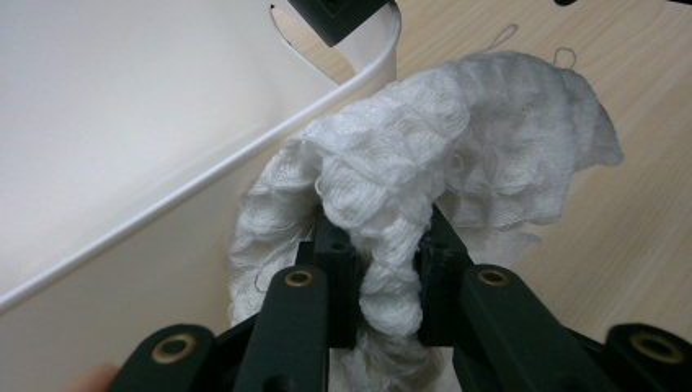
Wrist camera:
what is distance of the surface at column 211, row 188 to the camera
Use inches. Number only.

3.8

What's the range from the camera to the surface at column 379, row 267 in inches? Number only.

3.2

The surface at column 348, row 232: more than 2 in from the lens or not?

yep

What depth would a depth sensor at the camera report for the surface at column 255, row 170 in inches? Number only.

4.0

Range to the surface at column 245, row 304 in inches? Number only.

4.1

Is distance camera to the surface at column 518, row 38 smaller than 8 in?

nope

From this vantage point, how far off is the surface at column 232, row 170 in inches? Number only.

3.8

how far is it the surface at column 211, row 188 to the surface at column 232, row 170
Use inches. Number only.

0.3

